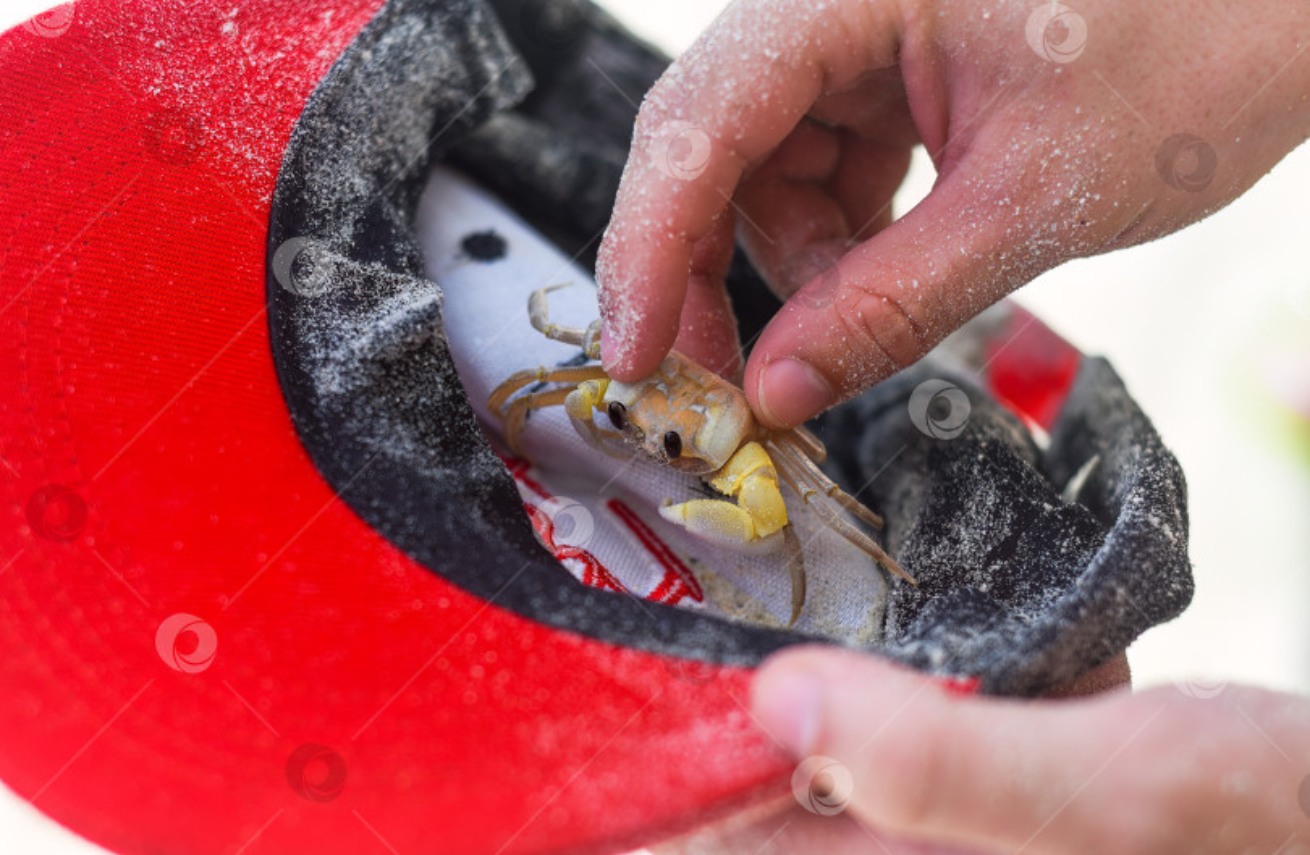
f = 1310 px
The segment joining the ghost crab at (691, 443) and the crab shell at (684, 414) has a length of 0.5 centimetres.
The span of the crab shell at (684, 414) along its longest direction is 2.8 centimetres.
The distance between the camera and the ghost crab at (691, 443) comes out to 23.3 centimetres.
